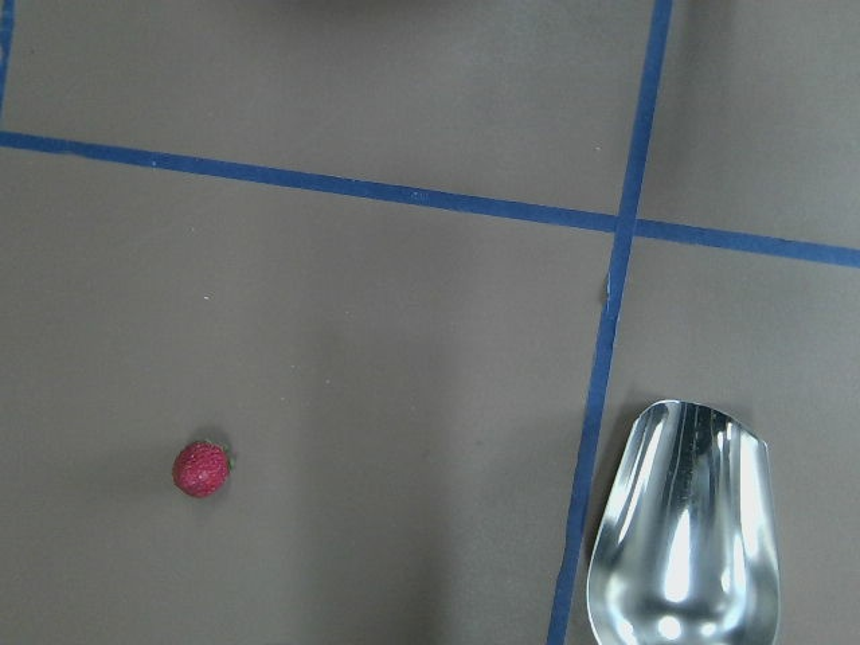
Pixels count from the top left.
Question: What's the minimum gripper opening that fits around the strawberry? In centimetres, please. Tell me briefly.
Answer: The estimated width of the strawberry is 3.0 cm.

